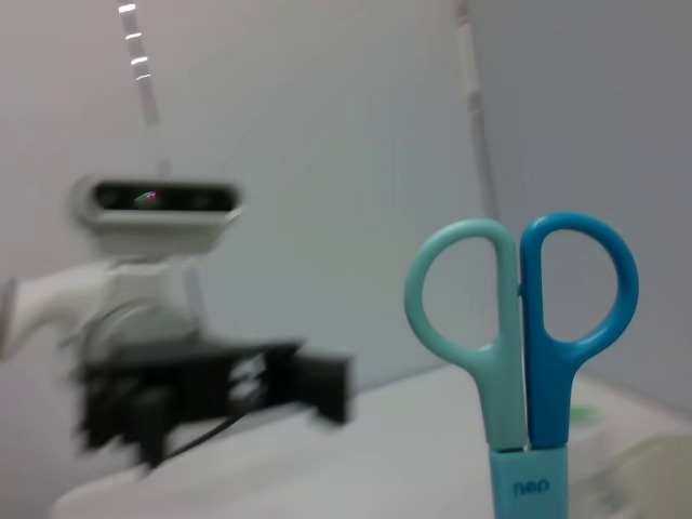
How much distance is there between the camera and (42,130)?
2.385 ft

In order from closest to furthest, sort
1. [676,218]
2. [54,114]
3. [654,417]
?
1. [676,218]
2. [654,417]
3. [54,114]

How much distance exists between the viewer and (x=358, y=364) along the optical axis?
866 mm

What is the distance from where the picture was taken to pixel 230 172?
788 millimetres

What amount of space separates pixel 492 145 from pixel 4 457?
683 mm

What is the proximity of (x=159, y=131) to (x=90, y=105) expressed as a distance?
0.077m

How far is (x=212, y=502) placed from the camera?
65.8 cm

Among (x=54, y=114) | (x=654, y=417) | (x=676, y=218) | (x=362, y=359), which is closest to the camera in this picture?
(x=676, y=218)

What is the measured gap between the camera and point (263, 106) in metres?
0.788

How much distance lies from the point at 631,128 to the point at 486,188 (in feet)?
0.943

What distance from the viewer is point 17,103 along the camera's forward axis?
71.7 centimetres

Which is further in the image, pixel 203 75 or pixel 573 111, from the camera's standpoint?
pixel 203 75

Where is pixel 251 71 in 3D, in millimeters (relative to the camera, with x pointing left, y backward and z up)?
(120, -779, 224)

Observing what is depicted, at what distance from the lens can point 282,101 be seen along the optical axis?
2.602 feet

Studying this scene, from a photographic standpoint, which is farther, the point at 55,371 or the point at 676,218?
the point at 55,371

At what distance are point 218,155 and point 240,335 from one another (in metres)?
0.223

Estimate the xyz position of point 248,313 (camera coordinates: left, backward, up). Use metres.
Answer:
(0.131, -0.815, -0.065)

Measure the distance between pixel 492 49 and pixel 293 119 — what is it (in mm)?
248

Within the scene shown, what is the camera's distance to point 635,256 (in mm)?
624

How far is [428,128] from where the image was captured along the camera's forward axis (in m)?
0.850

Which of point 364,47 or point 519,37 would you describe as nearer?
point 519,37

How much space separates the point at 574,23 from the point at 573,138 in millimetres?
111

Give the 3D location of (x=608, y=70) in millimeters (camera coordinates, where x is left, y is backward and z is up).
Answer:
(-230, -596, 172)
